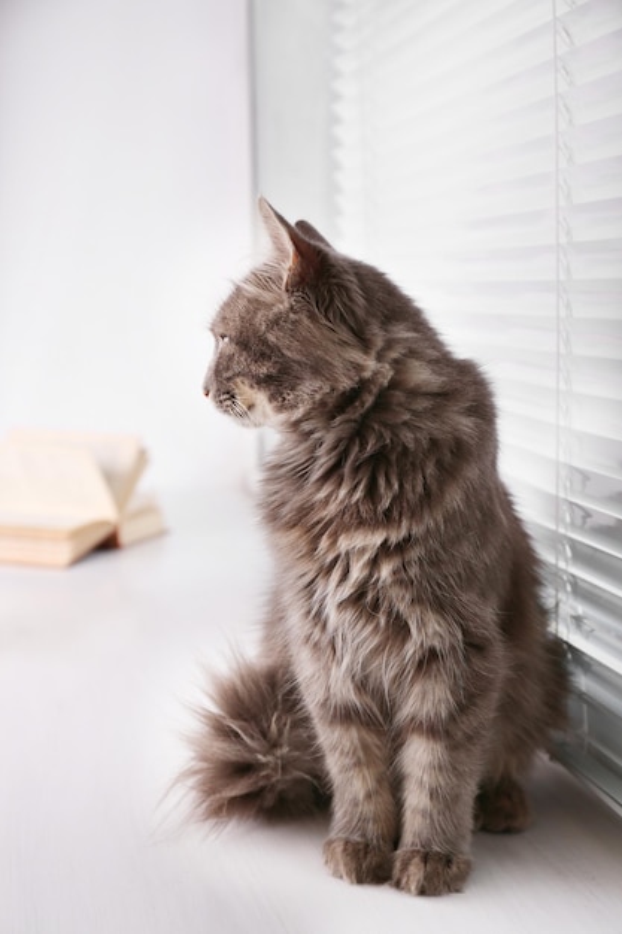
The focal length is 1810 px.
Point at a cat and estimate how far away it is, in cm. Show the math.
Location: (378, 581)
Edge pixels: (306, 223), (413, 891)
Span in pixels = √((413 - 306)² + (891 - 223)²) = 677 px
True span ≈ 41.0 cm
Distance from the camera = focal length · true span / span in pixels = 1810 · 41.0 / 677 = 109.6 cm
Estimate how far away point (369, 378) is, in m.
1.079
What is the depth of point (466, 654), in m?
1.088
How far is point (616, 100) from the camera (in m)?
1.111
